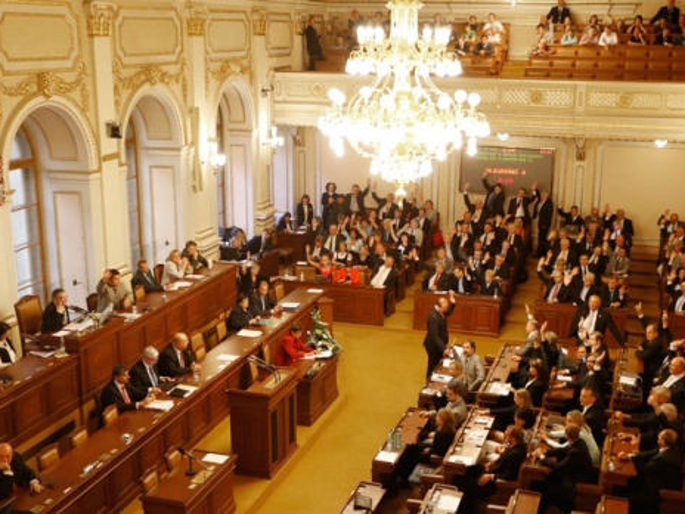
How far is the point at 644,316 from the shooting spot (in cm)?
1404

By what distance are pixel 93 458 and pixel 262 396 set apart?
202 cm

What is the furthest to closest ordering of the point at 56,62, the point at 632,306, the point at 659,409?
the point at 632,306
the point at 56,62
the point at 659,409

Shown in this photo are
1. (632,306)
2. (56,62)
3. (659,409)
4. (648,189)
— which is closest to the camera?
(659,409)

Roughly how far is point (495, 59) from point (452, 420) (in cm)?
1089

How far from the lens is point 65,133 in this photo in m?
12.9

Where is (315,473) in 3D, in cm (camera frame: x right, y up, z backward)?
(-33, -264, -1051)

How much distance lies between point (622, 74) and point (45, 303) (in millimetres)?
11872

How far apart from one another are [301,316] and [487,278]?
3.42 meters

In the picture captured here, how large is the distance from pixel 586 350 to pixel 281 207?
10478 millimetres

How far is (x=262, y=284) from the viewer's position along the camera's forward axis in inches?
524

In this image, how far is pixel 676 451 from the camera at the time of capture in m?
8.37

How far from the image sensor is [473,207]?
754 inches

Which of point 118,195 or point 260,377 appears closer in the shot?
point 260,377

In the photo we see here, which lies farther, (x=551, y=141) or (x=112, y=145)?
(x=551, y=141)

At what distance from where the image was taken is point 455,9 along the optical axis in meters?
20.5

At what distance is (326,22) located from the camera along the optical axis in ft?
68.6

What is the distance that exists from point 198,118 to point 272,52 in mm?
3490

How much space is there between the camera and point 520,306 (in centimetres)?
1627

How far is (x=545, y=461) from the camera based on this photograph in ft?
28.6

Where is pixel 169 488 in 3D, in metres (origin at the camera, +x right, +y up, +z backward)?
(-1.68, -2.24, -8.39)

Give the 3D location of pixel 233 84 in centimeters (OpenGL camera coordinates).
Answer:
(-217, 345, -1729)
